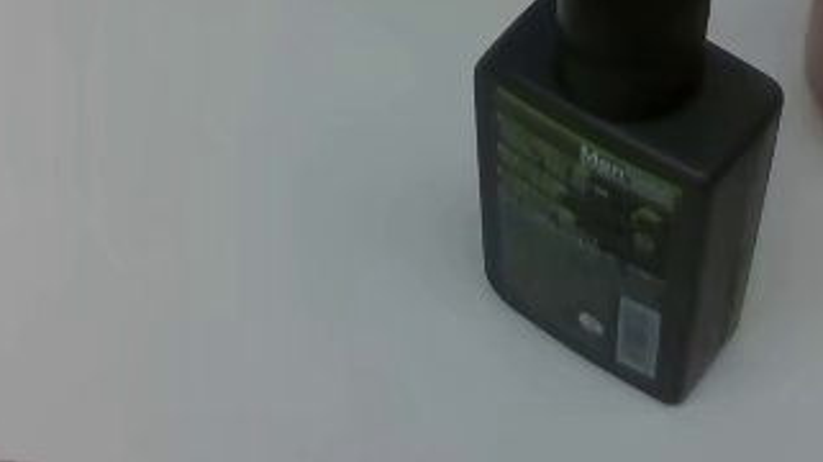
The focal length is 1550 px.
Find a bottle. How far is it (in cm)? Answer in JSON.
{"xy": [626, 134], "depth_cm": 32.4}
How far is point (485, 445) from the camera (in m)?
0.396
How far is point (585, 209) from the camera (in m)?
0.350
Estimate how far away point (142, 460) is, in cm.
39.5
